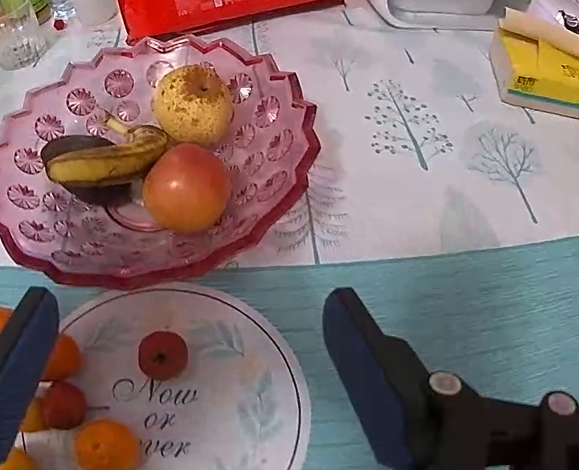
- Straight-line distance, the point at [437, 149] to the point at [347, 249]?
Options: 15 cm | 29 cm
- 15 cm
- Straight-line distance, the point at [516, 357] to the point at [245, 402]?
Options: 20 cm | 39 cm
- 20 cm
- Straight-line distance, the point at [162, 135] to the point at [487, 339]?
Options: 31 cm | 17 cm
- 31 cm
